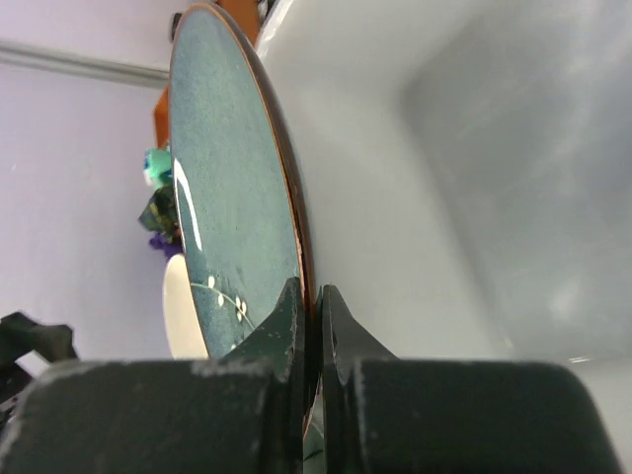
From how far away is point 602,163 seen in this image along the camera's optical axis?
0.716 feet

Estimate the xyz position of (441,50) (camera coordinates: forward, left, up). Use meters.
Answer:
(0.291, -0.092, 0.144)

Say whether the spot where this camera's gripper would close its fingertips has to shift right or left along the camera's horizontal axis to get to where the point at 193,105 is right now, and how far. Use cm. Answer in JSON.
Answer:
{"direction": "left", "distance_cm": 6.8}

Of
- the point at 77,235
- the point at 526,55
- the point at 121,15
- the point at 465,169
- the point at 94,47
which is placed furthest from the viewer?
the point at 77,235

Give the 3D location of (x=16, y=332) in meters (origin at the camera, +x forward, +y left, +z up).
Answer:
(0.436, 0.346, -0.104)

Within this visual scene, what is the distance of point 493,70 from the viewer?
0.868ft

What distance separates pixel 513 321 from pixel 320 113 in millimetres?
201

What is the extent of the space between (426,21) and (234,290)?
225 mm

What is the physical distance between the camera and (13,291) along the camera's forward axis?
0.682 metres

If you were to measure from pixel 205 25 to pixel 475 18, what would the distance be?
202 millimetres

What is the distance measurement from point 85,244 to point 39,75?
12.19 inches

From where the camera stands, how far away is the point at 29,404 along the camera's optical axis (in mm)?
31

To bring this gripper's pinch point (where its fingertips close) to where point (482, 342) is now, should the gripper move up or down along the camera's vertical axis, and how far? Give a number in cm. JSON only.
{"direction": "down", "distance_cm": 5.0}

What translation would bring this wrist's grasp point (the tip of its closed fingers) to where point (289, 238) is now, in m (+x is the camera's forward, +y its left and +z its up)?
(0.015, 0.011, 0.021)

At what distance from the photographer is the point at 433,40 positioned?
284 millimetres

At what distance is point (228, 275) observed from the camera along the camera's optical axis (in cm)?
24.0

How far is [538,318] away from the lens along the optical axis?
25.2cm

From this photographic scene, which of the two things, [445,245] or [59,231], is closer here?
[445,245]

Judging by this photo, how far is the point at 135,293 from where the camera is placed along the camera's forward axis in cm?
80.7

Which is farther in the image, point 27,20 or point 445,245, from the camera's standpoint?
point 27,20

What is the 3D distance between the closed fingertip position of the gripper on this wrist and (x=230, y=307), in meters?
0.113

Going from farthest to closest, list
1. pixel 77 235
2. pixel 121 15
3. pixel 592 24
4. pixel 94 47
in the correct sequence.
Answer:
pixel 77 235 > pixel 94 47 > pixel 121 15 > pixel 592 24

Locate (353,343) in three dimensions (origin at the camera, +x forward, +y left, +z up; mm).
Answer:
(86, -7, -23)

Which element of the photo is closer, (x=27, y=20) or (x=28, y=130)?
(x=27, y=20)

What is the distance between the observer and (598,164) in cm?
21.9

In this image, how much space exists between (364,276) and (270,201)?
9.5cm

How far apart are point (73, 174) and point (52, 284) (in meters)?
0.211
